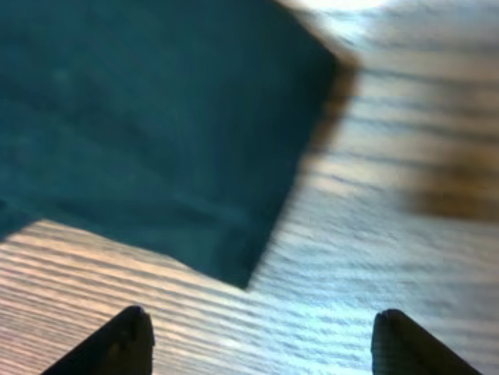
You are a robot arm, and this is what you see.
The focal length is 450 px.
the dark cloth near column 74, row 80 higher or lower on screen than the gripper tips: Higher
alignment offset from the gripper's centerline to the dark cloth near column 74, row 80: Left by 0.059 meters; up by 0.037 meters
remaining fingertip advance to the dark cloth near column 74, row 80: 0.068 meters
